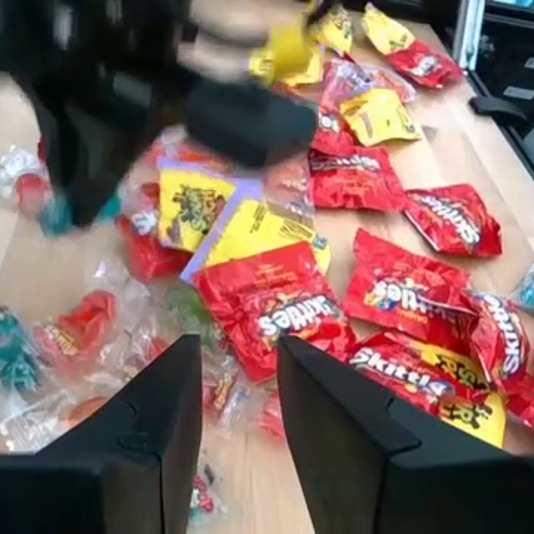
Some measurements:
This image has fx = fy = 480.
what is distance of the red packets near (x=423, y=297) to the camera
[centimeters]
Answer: About 29.5 cm.
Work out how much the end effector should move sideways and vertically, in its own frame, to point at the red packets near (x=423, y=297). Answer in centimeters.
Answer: 12.4 cm right / 6.0 cm down.
